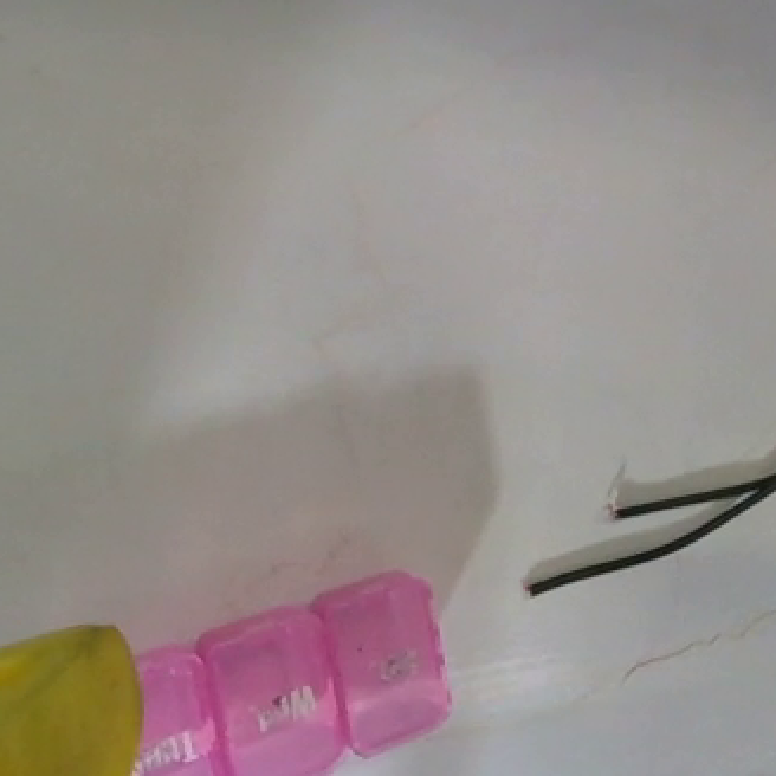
Along the gripper's own axes, the pink pill box located at [285, 708] is offset from the fingertips by 5 cm to the left, 10 cm down and 9 cm forward.
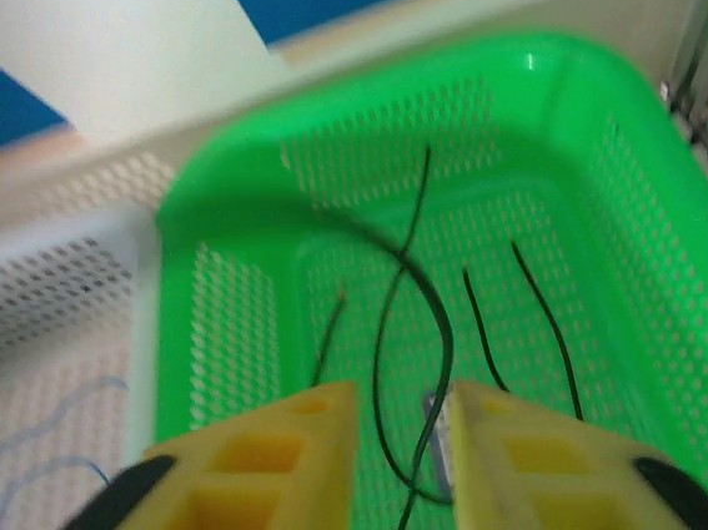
Along the gripper's own axes, the small grey label located at [433, 430] is offset from the fingertips by 2 cm to the right, 15 cm down and 13 cm forward.
